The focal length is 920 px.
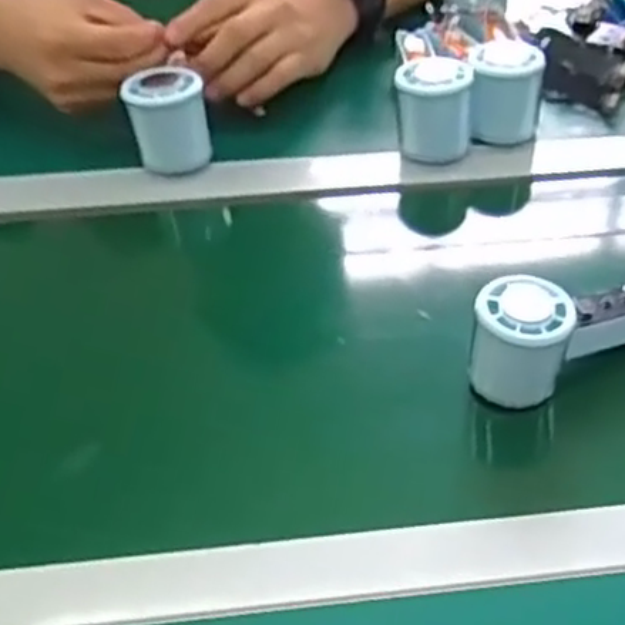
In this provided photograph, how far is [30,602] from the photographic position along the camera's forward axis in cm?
47.5

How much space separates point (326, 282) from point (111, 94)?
1.544 feet

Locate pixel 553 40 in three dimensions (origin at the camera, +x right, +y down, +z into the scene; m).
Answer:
(0.205, -0.227, 0.798)

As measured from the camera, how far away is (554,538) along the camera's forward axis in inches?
17.85

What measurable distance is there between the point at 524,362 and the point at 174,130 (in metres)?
0.337

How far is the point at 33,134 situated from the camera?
0.950 meters

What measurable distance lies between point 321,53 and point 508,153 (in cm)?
17.7

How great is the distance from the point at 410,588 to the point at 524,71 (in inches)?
16.67

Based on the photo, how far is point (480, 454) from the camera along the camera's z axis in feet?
1.966

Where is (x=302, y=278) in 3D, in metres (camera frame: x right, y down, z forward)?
(-0.009, -0.039, 1.150)

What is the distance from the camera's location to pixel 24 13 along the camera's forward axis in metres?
0.719

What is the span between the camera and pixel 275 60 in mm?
758

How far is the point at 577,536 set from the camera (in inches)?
17.77

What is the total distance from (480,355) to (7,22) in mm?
424

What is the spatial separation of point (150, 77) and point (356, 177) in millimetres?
166

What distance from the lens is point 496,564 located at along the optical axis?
44.7cm

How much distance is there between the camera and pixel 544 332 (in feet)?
1.684

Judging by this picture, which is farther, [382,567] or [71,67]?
[71,67]

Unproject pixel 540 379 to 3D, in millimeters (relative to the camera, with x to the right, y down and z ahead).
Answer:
(136, 39, 538)
